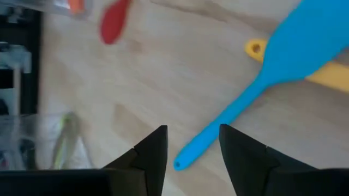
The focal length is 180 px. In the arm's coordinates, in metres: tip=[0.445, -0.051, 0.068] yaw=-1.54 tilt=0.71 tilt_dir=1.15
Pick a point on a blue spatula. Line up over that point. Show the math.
Blue spatula: pixel (261, 86)
Where the gripper would land: (225, 119)
Offset right in the picture: about 0.029 m
Offset up in the picture: about 0.027 m
Picture right, in the arm's axes = (cos(yaw), sin(yaw)) = (cos(-1.54), sin(-1.54)) = (0.031, -1.000)
Picture up, in the arm's axes = (-sin(yaw), cos(yaw)) = (1.000, 0.031)
Move = offset right * picture right + offset up * picture up = 0.029 * (0.031, -1.000) + 0.027 * (1.000, 0.031) = (0.028, -0.028) m
Target = tip + move = (0.445, -0.051) + (0.028, -0.028) = (0.473, -0.079) m
Distance to move = sqrt(0.028^2 + (-0.028)^2) = 0.040 m
Lined up before moving (within 0.02 m)? 0.040 >= 0.02, so no
